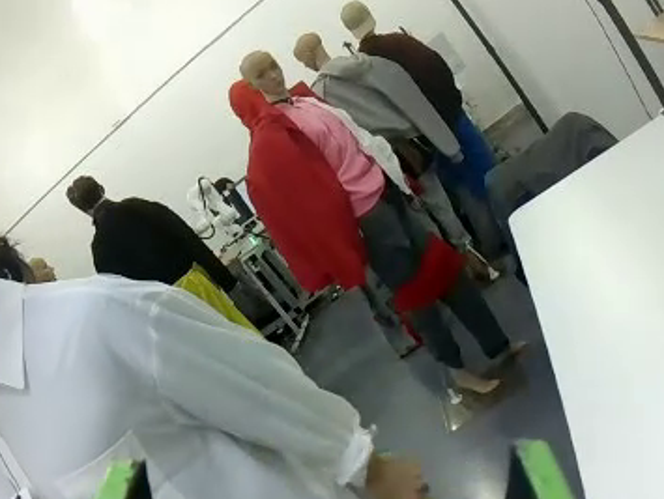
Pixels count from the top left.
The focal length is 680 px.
- Tell me the distance between the spot at pixel (x=62, y=419) and the spot at pixel (x=522, y=182). I need it in metres. Round it.
- 1.9 m.
- Would you say the spot at pixel (x=490, y=341) or the spot at pixel (x=423, y=21) is farther from the camera?
- The spot at pixel (x=423, y=21).
- Compare the spot at pixel (x=382, y=148) with the spot at pixel (x=62, y=419): which one is closer to the camera?
- The spot at pixel (x=62, y=419).
